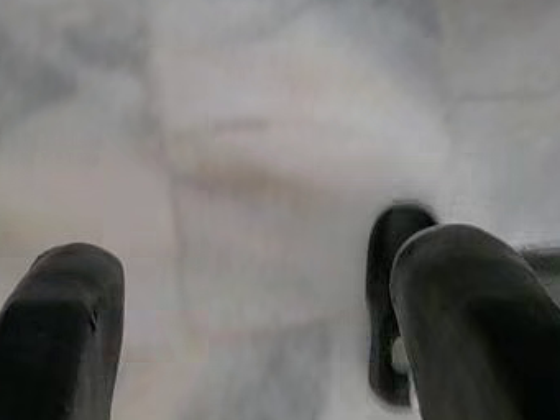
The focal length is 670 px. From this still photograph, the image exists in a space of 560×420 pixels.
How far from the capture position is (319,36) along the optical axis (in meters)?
0.643

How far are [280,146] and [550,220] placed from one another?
0.259 m

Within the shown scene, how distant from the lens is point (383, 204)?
643 mm

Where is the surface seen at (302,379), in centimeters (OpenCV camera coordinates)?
(2.3, 16.4, 64.6)

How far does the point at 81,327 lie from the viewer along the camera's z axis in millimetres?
70

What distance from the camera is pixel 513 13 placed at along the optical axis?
2.094 feet

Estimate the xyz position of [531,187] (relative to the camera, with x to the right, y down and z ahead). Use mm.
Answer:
(231, -20, 640)

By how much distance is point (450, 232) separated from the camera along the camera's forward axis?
0.109 meters

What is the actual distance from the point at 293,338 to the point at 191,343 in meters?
0.100

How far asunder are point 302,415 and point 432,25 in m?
0.389

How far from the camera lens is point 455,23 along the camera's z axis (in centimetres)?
63.9

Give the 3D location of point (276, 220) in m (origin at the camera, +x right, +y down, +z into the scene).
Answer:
(-0.003, 0.010, 0.647)

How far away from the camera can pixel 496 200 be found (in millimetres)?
641

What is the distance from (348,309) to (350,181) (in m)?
0.122

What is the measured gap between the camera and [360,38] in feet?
2.106

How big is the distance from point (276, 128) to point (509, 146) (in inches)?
8.46

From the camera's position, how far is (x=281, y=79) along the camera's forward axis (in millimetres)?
646

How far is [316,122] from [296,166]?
1.80 inches
